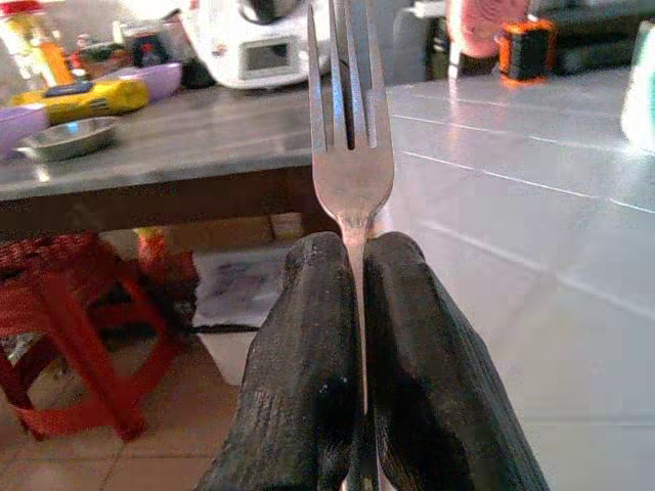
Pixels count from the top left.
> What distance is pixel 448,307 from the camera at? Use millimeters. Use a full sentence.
The depth of pixel 448,307 is 69 millimeters.
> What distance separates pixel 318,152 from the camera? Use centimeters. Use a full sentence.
Pixel 318,152 appears at a camera distance of 12.4 centimeters.
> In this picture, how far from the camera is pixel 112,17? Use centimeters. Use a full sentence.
The depth of pixel 112,17 is 106.5 centimeters.
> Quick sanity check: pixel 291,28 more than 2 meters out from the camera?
no
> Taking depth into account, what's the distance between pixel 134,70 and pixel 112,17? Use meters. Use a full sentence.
Measured in 3D, the distance from pixel 134,70 to pixel 112,17 is 0.184 meters.
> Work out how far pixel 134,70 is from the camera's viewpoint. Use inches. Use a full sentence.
In camera coordinates, pixel 134,70 has a depth of 39.9 inches.
